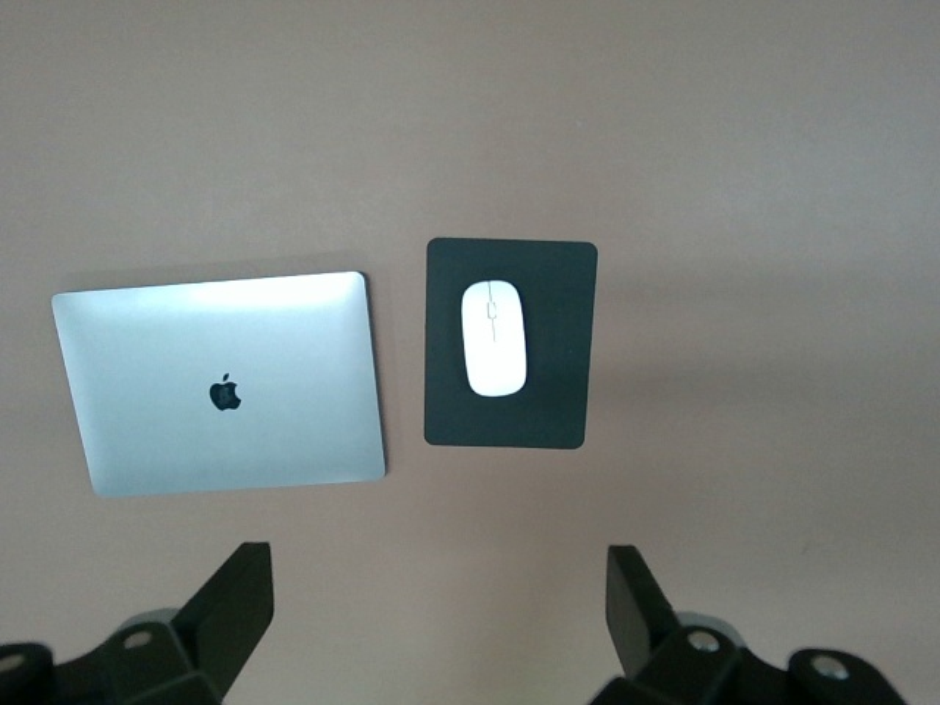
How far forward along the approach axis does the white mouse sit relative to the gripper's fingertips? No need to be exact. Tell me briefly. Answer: 15 inches more.
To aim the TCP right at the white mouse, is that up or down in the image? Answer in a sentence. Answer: Shift up, then it points at the white mouse.
